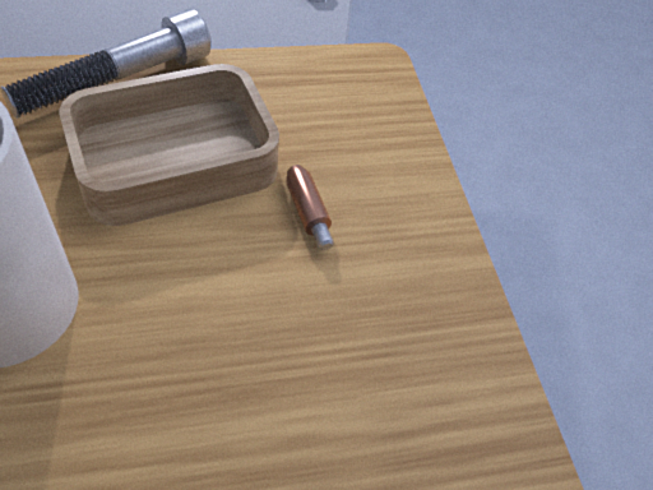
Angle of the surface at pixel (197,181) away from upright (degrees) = 0
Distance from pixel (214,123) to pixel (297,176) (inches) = 2.8
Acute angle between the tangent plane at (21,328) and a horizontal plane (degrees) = 90
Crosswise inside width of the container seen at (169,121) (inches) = 2.7
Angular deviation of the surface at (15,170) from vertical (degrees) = 0
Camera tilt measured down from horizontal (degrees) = 53
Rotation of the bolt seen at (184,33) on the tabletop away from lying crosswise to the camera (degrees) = 39
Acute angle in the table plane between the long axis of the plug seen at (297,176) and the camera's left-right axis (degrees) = 71
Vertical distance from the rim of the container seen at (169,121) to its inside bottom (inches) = 0.9
